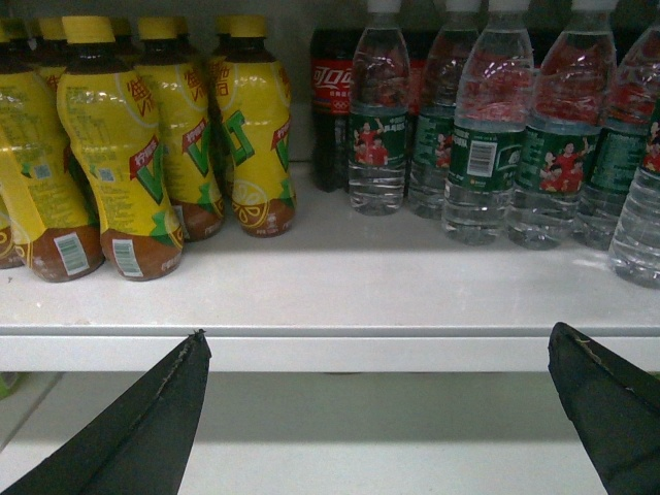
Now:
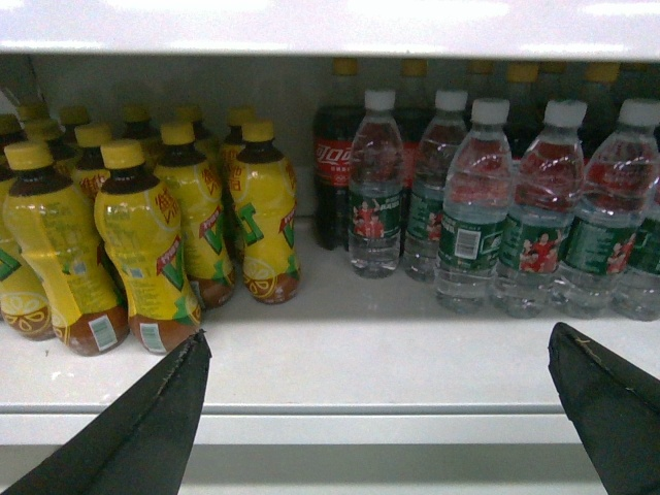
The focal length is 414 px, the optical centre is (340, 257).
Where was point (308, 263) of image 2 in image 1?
[305, 202]
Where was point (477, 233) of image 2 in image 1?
[493, 145]
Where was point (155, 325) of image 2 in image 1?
[129, 242]
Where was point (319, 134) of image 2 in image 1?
[316, 56]
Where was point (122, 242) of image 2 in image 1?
[88, 134]
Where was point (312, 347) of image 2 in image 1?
[309, 275]
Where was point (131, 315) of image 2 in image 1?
[103, 231]
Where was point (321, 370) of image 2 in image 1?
[318, 296]
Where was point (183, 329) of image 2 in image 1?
[162, 251]
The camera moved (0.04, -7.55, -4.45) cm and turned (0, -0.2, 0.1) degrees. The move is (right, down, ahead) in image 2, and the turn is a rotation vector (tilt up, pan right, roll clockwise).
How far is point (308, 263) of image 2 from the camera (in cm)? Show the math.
In image 1: (305, 202)
Lens distortion: small
With the camera's turn undone = (305, 202) rotated by (0, 0.2, -0.1) degrees = (306, 202)
Disparity in y = 202 − 263 = -61 px
Pixels from centre = 202 − 257 = -55 px
Depth = (focal length × move down − pixels from centre × move ahead) ÷ disparity = (414 × (-7.55) − (-55) × (-4.45)) ÷ (-61) = (-3125.7 − 244.75) ÷ (-61) = -3370.45 ÷ (-61) = 55.3 cm
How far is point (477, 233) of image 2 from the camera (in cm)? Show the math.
In image 1: (493, 145)
Lens distortion: small
With the camera's turn undone = (493, 145) rotated by (0, 0.2, -0.1) degrees = (494, 145)
Disparity in y = 145 − 233 = -88 px
Pixels from centre = 145 − 257 = -112 px
Depth = (focal length × move down − pixels from centre × move ahead) ÷ disparity = (414 × (-7.55) − (-112) × (-4.45)) ÷ (-88) = (-3125.7 − 498.4) ÷ (-88) = -3624.1 ÷ (-88) = 41.2 cm
